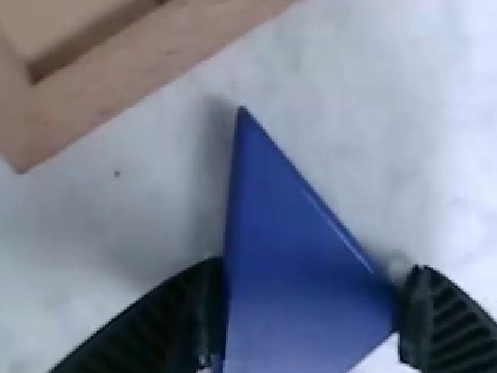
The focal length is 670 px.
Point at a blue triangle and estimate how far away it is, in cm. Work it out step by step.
Location: (310, 303)
Opposite edges: (227, 292), (394, 307)
Size in the image = sqrt((394 - 227)^2 + (307 - 292)^2) = 168 px
Real size ≈ 2.9 cm
Distance from the camera = focal length * real size / size in the image = 670 * 2.9 / 168 = 11.6 cm
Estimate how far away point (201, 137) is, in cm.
11.5
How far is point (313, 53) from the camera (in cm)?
11.2
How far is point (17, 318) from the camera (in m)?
0.120
